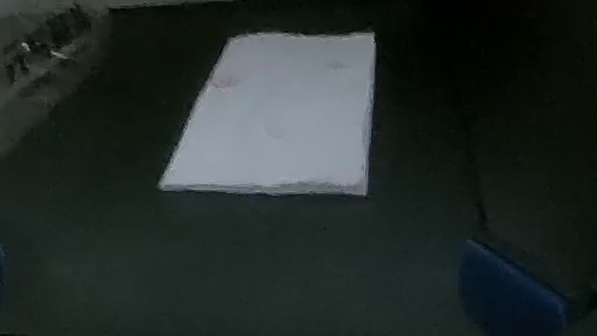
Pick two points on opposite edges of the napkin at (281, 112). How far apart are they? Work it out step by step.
Actual size ≈ 8.6 cm
Endpoints: (191, 109), (371, 116)
Size in pixels = √((371 − 191)² + (116 − 109)²) = 180 px
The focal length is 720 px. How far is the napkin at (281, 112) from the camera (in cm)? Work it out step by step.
Distance = focal length × actual size / size in pixels = 720 × 8.6 / 180 = 34.4 cm
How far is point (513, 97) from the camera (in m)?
0.327
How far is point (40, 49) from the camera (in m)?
0.309
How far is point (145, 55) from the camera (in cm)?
41.3
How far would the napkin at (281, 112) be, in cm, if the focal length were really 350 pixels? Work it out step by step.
Distance = focal length × actual size / size in pixels = 350 × 8.6 / 180 = 16.7 cm
